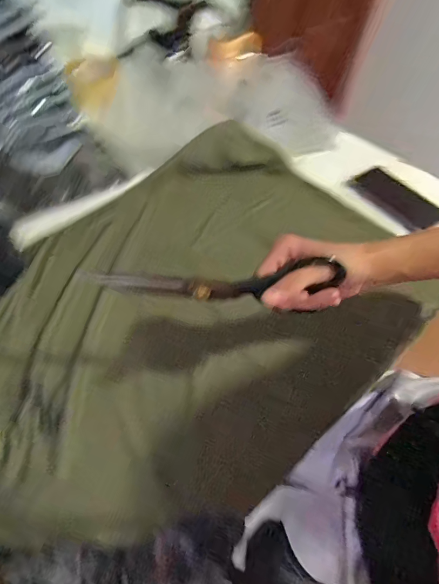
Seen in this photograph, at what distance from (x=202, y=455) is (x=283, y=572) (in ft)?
0.526

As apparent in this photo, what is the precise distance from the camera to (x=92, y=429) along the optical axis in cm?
40.5

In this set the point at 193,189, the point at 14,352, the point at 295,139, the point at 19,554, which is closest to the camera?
the point at 19,554

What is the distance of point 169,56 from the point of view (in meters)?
0.848

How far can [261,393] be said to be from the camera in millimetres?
473

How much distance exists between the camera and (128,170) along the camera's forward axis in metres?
0.754

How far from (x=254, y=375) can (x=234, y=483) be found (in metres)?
0.134

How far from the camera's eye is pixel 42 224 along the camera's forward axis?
0.598 meters

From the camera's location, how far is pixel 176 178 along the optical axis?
0.643 m

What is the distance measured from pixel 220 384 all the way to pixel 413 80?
85.1cm

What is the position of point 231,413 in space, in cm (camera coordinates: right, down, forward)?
(1.4, 15.7, 45.4)

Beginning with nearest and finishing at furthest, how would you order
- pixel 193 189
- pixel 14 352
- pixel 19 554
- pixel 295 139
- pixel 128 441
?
pixel 19 554, pixel 128 441, pixel 14 352, pixel 193 189, pixel 295 139

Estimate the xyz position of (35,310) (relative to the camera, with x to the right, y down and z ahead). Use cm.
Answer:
(-25.8, 2.8, 49.0)

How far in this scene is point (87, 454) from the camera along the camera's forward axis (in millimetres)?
388

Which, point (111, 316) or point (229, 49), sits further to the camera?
point (229, 49)

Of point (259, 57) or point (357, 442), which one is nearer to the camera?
point (357, 442)

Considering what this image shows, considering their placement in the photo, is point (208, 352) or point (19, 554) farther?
point (208, 352)

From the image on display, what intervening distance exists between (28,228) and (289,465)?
0.530 metres

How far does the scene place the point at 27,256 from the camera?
54.8 cm

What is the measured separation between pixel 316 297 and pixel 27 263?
43.0 centimetres

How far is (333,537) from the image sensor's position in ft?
1.387

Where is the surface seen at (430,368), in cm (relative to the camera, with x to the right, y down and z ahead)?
(85.1, 32.1, 153.2)

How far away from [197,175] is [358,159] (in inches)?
12.87
